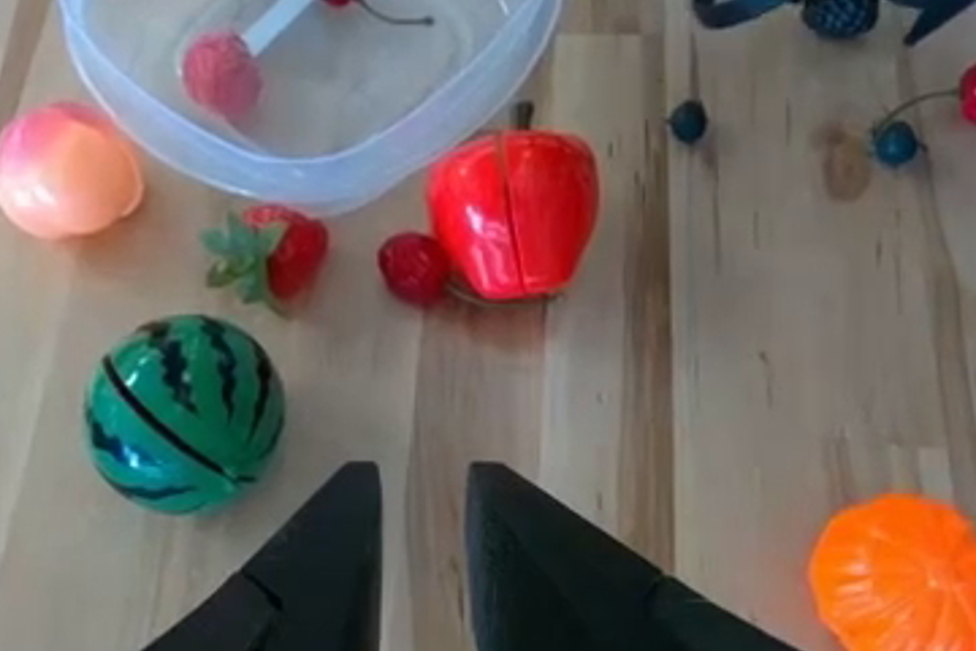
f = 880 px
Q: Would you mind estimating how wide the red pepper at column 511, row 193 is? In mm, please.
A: 53 mm
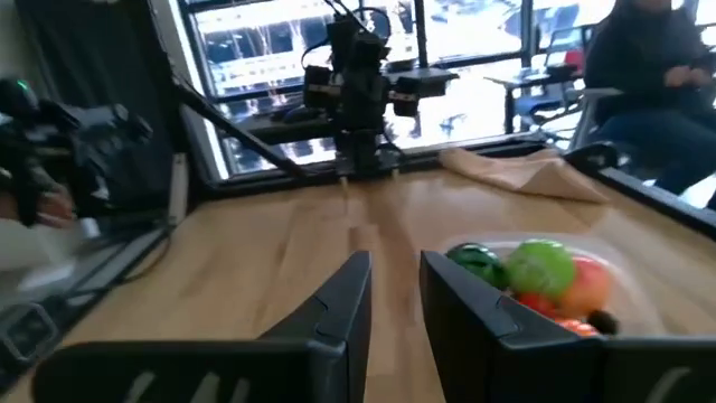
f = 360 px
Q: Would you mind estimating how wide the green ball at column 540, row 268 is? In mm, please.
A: 56 mm
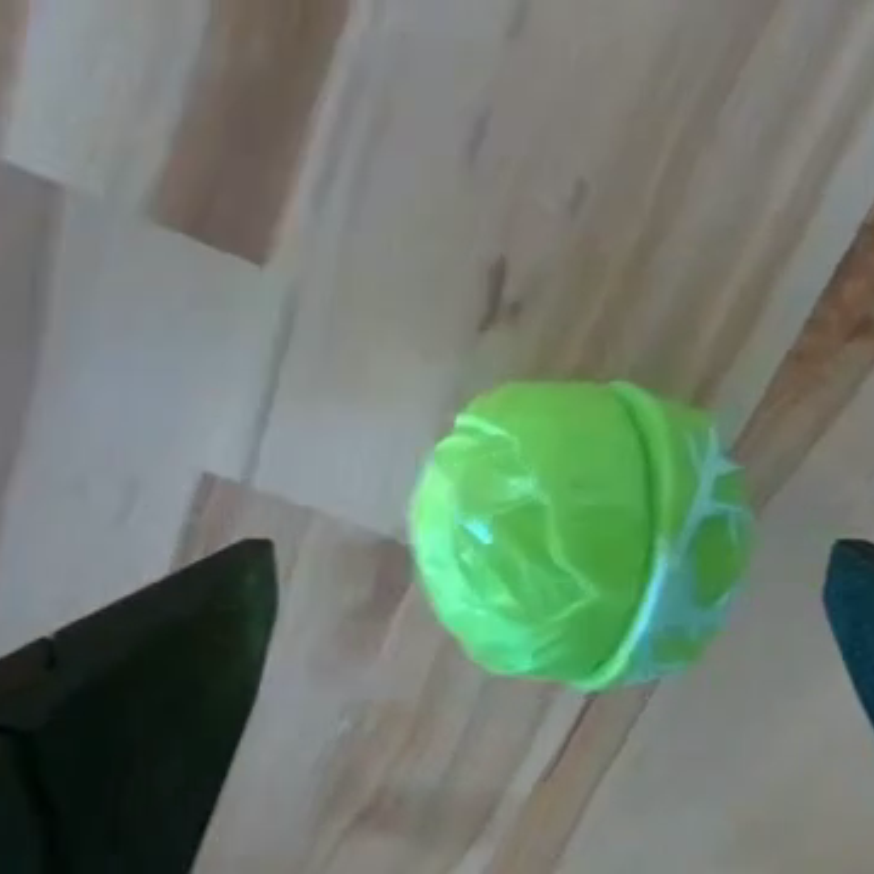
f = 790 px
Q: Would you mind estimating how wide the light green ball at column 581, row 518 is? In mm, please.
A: 50 mm
